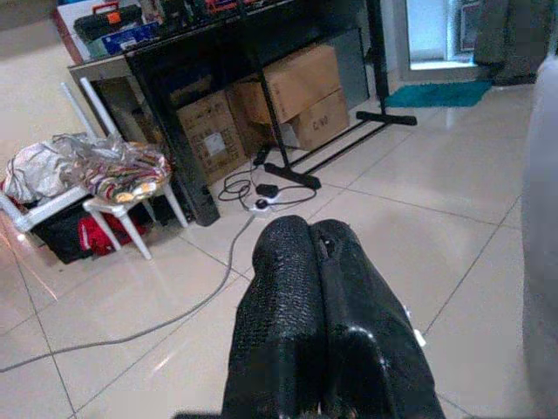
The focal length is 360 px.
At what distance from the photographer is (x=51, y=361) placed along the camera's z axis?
3.400 feet

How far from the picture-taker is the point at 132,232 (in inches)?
49.38

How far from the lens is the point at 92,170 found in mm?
1186

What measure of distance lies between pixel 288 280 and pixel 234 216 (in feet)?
4.45

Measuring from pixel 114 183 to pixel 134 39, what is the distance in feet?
2.06

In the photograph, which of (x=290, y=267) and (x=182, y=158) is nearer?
(x=290, y=267)

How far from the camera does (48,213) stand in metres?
1.34

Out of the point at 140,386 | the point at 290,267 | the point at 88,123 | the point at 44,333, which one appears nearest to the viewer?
the point at 290,267

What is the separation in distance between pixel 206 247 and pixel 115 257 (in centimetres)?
39.8

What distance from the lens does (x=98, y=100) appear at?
136.6 cm

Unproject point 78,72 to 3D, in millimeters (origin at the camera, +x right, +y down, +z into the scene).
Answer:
(-828, -542, 1438)

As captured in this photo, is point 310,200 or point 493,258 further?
point 310,200

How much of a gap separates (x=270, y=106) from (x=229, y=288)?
2.353 feet

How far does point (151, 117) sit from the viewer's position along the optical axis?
121.6 centimetres

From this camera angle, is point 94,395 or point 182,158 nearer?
point 94,395

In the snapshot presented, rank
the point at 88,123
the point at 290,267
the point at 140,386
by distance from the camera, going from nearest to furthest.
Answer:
the point at 290,267
the point at 140,386
the point at 88,123

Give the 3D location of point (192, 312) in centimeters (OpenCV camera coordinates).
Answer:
(-27.0, 30.7, 105.0)

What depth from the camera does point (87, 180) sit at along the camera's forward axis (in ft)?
3.91

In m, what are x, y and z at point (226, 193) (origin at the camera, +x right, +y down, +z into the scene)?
(-0.255, -0.063, 1.585)

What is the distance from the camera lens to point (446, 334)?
0.80 metres

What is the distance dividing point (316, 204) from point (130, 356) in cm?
77.1

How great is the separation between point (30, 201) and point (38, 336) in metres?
0.53

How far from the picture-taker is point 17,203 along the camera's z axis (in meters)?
1.37
